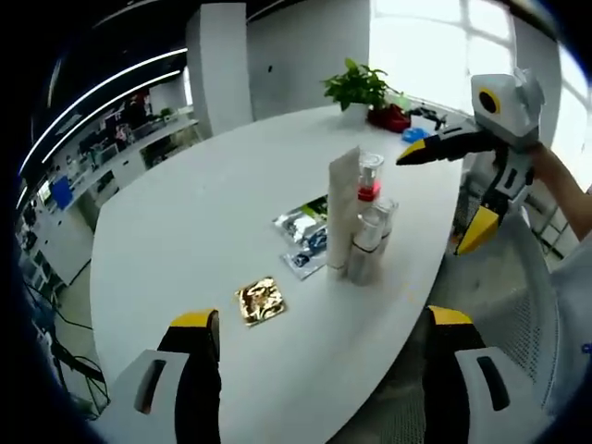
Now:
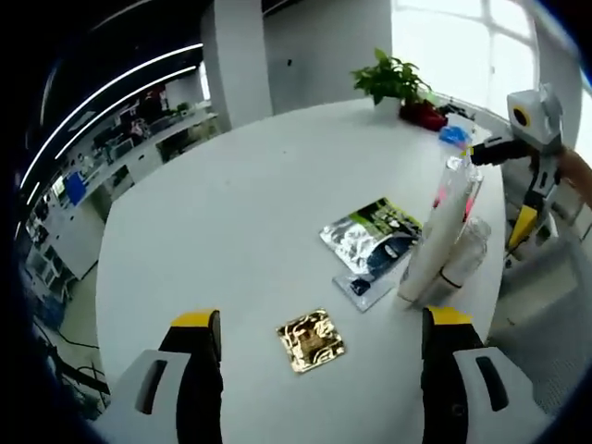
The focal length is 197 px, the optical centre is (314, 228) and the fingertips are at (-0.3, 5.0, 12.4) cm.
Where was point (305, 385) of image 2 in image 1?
[253, 336]
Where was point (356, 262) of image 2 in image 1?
[300, 242]
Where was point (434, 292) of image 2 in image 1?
[354, 259]
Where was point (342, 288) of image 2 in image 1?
[287, 261]
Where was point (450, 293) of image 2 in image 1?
[364, 258]
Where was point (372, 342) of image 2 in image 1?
[308, 303]
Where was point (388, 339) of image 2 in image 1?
[322, 299]
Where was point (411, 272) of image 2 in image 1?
[331, 243]
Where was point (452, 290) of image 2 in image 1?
[365, 255]
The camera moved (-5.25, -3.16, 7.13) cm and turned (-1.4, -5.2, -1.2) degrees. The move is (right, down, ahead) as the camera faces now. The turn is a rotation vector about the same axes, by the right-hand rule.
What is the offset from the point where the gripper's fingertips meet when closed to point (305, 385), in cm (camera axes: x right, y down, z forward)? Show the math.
Same point in image 1: (253, 336)
Lens distortion: too large to triangulate
Depth ≈ 15.8 cm
Right of the camera ≈ -1.0 cm
Down from the camera ≈ 16.6 cm
From the fingertips = (right, down, depth) - fingertips = (-1.0, 16.6, 15.8) - (-0.3, 5.0, 12.4) = (-0.7, 11.6, 3.4) cm
Between the fingers? no
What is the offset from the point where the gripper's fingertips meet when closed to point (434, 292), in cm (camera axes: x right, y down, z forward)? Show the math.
Same point in image 1: (354, 259)
Lens distortion: too large to triangulate
Depth ≈ 16.8 cm
Right of the camera ≈ 12.4 cm
Down from the camera ≈ 6.7 cm
From the fingertips = (right, down, depth) - fingertips = (12.4, 6.7, 16.8) - (-0.3, 5.0, 12.4) = (12.7, 1.7, 4.4) cm
Between the fingers? no
